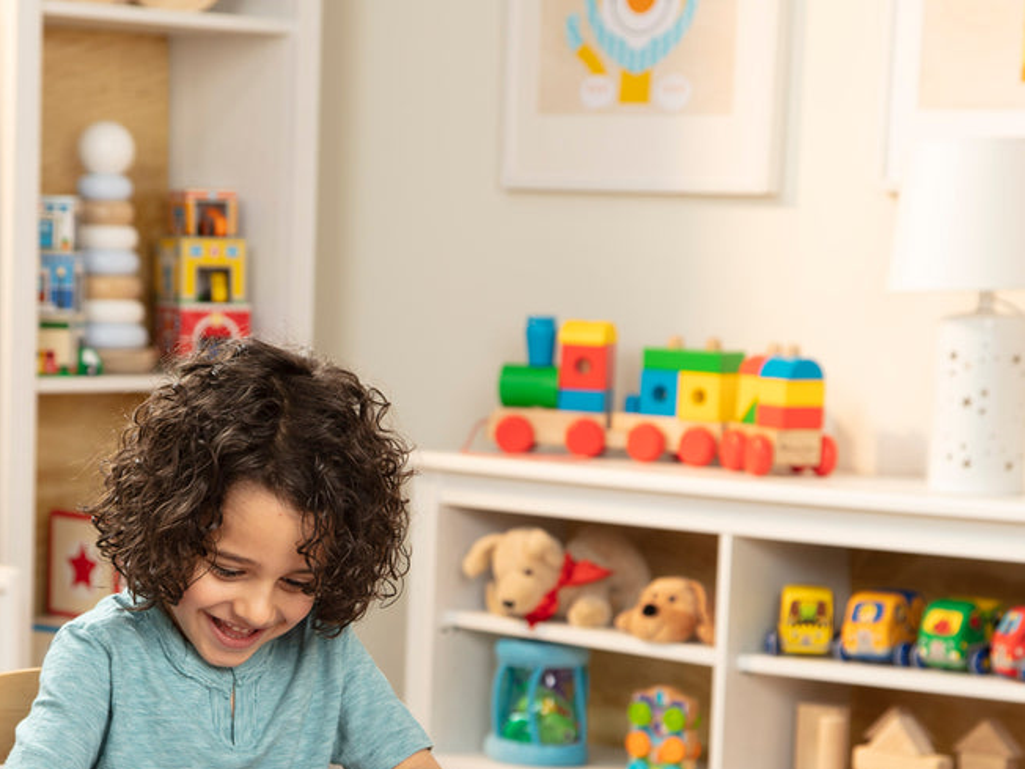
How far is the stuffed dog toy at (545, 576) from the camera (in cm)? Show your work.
Endpoints: (462, 571), (650, 575)
Actual size ~ 31.9 cm
Apparent size = sqrt((650 - 462)**2 + (575 - 571)**2) = 188 px
Focal length ~ 3610 px
Distance = focal length * actual size / apparent size = 3610 * 31.9 / 188 = 612.5 cm
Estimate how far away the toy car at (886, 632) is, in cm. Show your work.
Endpoints: (840, 627), (918, 627)
Actual size ~ 11.8 cm
Apparent size = 918 - 840 = 78 px
Distance = focal length * actual size / apparent size = 3610 * 11.8 / 78 = 546.1 cm
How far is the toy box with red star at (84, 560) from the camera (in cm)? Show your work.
Endpoints: (74, 511), (74, 617)
Actual size ~ 19.4 cm
Apparent size = 617 - 511 = 106 px
Distance = focal length * actual size / apparent size = 3610 * 19.4 / 106 = 660.7 cm
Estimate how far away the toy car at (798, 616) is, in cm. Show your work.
Endpoints: (798, 584), (799, 655)
Actual size ~ 11.0 cm
Apparent size = sqrt((799 - 798)**2 + (655 - 584)**2) = 71 px
Distance = focal length * actual size / apparent size = 3610 * 11.0 / 71 = 559.3 cm
